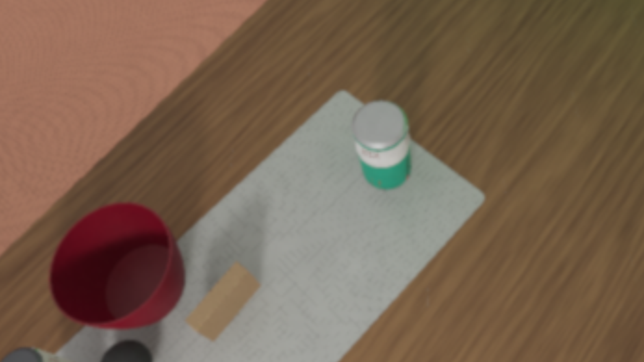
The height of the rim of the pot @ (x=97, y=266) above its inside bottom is 9 cm.
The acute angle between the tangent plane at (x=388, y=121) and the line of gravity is 90°.
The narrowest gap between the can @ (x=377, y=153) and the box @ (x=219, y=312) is 19 cm.
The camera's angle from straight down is 28°.
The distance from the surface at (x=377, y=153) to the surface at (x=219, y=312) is 26 cm.
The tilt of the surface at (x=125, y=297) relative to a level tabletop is 0°.
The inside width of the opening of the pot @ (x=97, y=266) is 14 cm.
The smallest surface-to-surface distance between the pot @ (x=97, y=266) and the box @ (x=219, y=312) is 3 cm.
